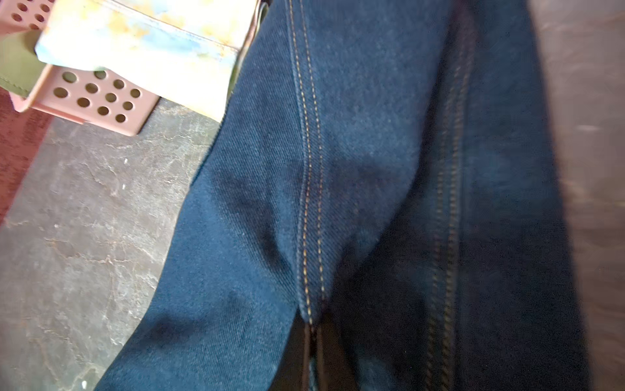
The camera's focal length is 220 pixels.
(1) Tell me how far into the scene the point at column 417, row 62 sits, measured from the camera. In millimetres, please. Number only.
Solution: 97
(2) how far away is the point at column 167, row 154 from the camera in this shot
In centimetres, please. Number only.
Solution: 22.8
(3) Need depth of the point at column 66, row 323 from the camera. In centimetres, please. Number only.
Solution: 24.2
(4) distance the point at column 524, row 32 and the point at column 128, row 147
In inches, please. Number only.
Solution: 14.2
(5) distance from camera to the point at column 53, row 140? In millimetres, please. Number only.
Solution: 342
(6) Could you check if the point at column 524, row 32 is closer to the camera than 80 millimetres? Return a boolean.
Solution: false
